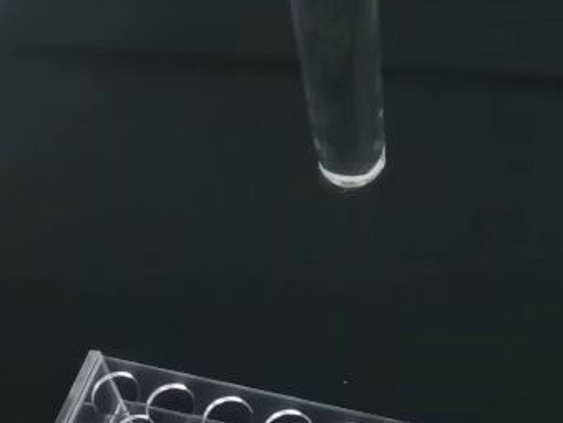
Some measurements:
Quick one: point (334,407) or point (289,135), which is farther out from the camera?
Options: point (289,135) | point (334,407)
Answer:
point (289,135)
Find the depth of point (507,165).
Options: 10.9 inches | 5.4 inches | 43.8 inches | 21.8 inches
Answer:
21.8 inches
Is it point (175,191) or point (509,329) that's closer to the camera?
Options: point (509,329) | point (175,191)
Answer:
point (509,329)
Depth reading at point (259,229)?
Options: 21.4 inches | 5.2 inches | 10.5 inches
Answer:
21.4 inches
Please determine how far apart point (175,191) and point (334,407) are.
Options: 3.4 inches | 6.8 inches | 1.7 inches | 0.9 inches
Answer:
6.8 inches
